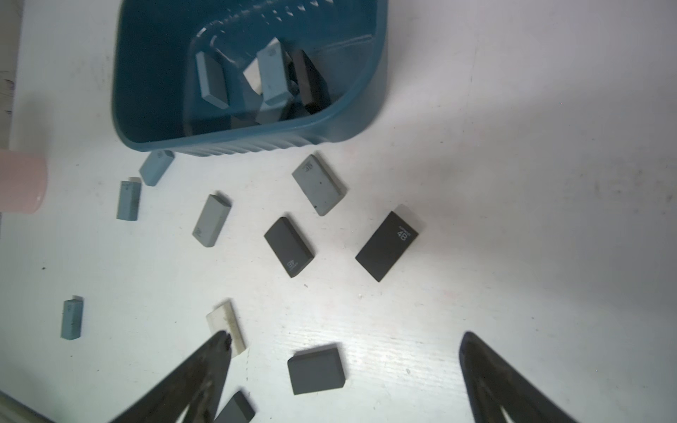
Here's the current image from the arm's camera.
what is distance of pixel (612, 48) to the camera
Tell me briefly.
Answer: Around 145 mm.
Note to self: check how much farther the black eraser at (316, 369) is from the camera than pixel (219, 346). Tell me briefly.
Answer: by 102 mm
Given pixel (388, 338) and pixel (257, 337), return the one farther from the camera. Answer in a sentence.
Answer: Pixel (257, 337) is more distant.
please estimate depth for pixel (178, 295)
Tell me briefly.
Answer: Close to 260 mm.
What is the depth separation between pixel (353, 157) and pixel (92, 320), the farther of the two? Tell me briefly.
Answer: About 113 mm.
